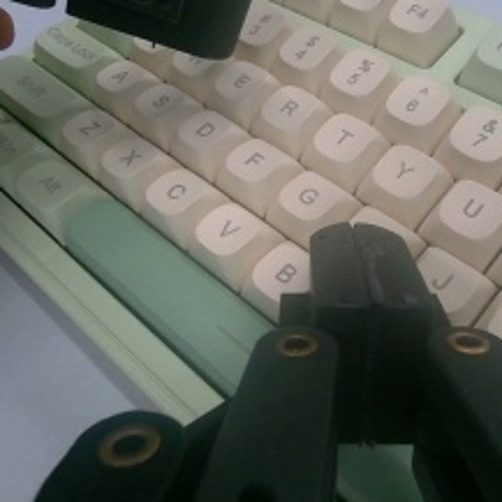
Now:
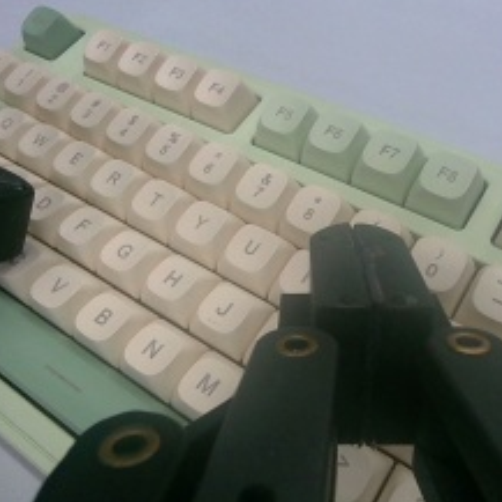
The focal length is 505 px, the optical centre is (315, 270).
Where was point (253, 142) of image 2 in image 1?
[456, 76]
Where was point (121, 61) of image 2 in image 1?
out of view
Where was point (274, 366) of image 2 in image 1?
on the gripper
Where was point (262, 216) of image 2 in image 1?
[482, 171]
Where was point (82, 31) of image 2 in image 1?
out of view
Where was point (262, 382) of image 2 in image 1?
on the gripper
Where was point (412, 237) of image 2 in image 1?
out of view
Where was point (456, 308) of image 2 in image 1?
out of view
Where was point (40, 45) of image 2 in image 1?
out of view
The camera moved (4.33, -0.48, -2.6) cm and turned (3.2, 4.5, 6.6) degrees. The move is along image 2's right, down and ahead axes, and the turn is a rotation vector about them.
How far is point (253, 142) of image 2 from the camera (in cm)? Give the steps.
Same point in image 1: (456, 76)
Lens distortion: small
With the camera's turn undone = (456, 76) rotated by (-3.2, -4.5, -6.6) degrees = (391, 99)
Parallax in x = 391 − 253 = 138 px
Pixels from centre = 391 − 315 = 76 px
Depth = (focal length × move right − pixels from centre × move ahead) ÷ parallax = (505 × 4.33 − 76 × (-2.6)) ÷ 138 = (2186.65 − (-197.6)) ÷ 138 = 2384.25 ÷ 138 = 17.3 cm
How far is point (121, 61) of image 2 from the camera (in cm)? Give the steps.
Same point in image 1: out of view, so can't triangulate
Depth by eye ≈ 18.7 cm
